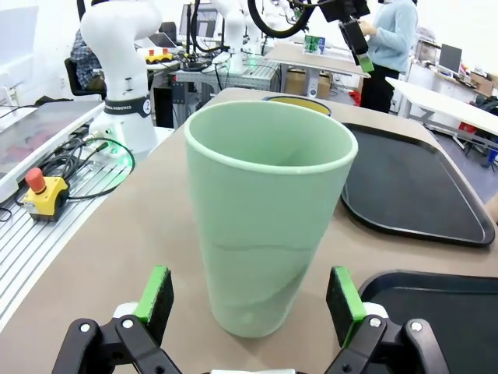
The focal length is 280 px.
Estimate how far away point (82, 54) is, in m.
1.820
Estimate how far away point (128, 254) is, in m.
0.264
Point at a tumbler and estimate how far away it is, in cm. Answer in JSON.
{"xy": [268, 227], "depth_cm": 12.1}
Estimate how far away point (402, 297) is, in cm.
23.6
